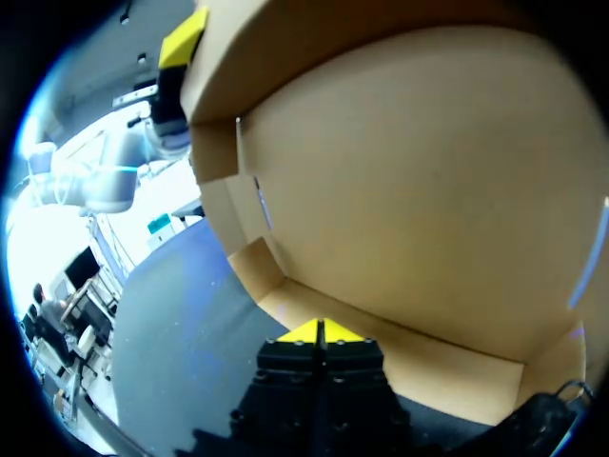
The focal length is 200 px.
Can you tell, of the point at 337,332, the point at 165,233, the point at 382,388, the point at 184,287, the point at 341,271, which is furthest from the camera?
the point at 165,233

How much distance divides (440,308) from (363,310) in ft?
0.17

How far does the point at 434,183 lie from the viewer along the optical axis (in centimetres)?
5.5

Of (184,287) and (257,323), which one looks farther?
(184,287)

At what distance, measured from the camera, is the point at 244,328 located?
5.18 inches

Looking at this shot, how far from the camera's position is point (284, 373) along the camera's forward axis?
69 millimetres

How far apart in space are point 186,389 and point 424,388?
0.14m

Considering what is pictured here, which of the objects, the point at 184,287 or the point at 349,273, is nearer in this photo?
the point at 349,273

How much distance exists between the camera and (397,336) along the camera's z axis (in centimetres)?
9.7

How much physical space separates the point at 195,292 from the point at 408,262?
217mm

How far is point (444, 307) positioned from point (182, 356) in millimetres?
181

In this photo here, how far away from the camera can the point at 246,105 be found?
0.09 meters

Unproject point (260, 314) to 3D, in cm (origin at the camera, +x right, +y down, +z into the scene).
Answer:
(-4.5, 5.4, 14.2)

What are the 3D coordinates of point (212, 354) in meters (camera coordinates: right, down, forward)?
(-0.076, 0.079, 0.113)

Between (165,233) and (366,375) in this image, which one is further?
(165,233)

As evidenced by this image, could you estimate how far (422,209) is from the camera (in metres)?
0.06

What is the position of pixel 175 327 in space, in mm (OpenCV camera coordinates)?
(-139, 81, 144)

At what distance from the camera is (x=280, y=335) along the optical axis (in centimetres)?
12.0

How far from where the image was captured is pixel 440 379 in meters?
0.07

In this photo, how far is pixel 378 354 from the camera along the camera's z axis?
0.07 metres

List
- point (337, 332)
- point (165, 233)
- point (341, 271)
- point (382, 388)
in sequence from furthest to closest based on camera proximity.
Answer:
point (165, 233) → point (341, 271) → point (337, 332) → point (382, 388)

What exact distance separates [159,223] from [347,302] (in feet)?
8.99

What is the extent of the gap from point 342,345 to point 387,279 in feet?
0.12
